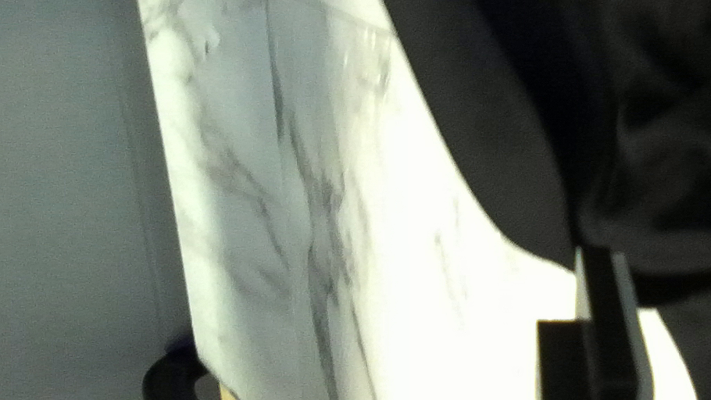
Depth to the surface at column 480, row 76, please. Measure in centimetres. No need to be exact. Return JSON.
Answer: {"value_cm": 21}
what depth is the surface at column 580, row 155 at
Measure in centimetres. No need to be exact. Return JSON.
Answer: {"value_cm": 21}
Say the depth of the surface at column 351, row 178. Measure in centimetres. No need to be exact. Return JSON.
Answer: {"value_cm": 38}
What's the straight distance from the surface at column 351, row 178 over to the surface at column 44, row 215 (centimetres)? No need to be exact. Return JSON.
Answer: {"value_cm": 28}
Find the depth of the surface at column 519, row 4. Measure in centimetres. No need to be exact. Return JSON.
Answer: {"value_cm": 22}
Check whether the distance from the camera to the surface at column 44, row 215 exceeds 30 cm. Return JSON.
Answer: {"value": true}
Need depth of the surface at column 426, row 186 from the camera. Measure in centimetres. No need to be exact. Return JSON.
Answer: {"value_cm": 33}
